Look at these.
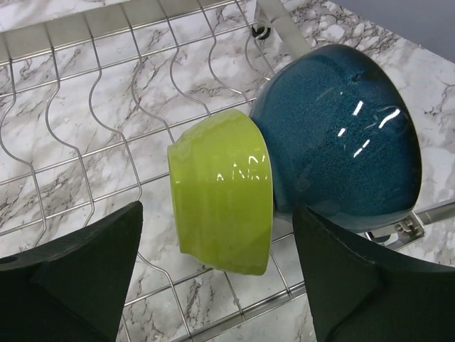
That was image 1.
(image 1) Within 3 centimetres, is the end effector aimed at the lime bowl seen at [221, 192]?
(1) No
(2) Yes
(2)
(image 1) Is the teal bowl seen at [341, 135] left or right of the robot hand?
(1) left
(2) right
(2)
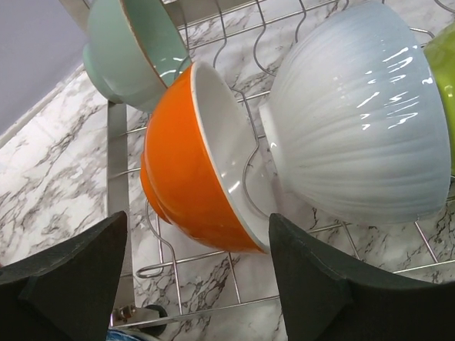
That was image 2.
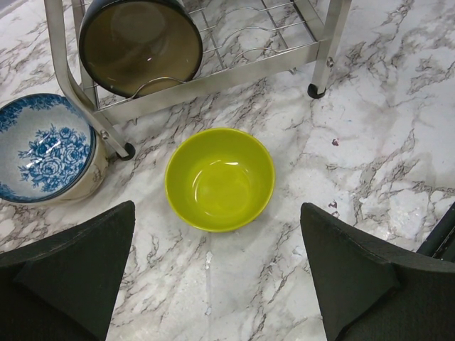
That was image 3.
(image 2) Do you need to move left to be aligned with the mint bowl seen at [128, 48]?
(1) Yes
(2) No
(1)
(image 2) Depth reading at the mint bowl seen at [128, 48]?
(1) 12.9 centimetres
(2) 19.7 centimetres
(2)
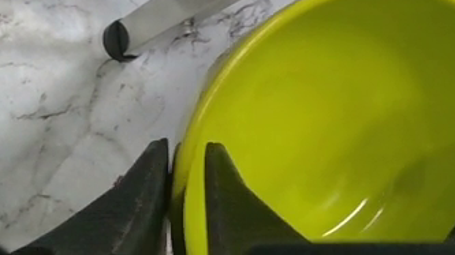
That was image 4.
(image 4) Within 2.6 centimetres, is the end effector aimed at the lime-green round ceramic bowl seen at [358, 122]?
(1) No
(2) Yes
(1)
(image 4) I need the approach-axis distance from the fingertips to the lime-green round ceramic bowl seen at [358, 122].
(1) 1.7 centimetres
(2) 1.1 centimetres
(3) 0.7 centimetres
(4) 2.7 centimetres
(4)
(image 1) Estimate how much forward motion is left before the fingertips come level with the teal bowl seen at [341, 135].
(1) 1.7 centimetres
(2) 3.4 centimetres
(1)
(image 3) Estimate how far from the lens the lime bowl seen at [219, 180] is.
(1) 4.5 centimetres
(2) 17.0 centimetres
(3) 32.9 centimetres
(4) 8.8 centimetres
(3)
